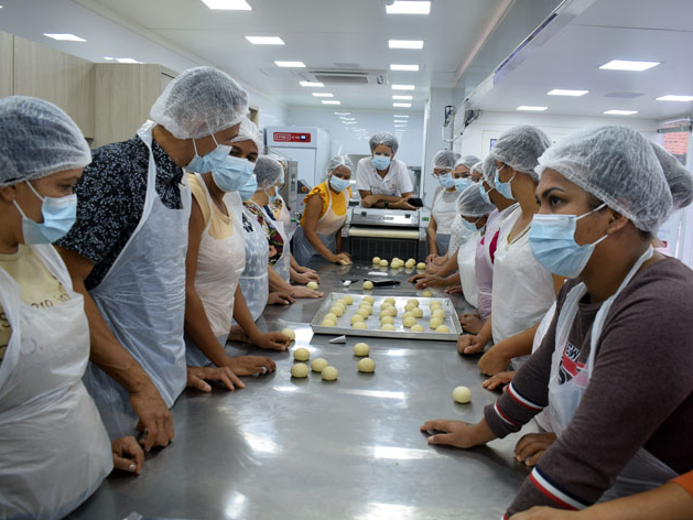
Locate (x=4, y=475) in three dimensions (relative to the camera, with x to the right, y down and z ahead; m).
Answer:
(-0.62, 0.39, 0.97)

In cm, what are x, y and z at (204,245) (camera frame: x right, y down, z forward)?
(-49, -5, 185)

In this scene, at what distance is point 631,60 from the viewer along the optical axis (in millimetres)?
5116

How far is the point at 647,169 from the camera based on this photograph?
41.2 inches

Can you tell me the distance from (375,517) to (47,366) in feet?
2.35

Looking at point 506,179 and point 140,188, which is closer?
point 140,188

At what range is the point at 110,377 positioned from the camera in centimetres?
145

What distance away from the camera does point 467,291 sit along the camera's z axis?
3040 mm

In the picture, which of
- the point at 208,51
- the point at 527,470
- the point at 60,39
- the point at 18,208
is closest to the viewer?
the point at 18,208

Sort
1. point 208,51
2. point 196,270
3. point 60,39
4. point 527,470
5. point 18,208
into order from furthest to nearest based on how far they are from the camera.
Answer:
point 208,51, point 60,39, point 196,270, point 527,470, point 18,208

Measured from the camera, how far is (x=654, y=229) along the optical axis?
1.07m

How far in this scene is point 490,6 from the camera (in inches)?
219

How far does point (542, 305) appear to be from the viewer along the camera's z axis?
1.94 metres

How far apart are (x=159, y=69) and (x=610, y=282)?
400 cm

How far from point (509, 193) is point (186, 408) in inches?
60.5

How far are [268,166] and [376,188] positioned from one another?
249cm

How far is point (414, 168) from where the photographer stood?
11.7m

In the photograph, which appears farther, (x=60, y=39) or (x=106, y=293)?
(x=60, y=39)

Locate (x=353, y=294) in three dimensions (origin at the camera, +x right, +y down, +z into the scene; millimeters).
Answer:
(38, 200, 3056)

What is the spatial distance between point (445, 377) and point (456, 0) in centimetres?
468

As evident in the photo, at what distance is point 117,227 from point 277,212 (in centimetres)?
274

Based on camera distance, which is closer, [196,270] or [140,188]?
[140,188]

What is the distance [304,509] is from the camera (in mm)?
1120
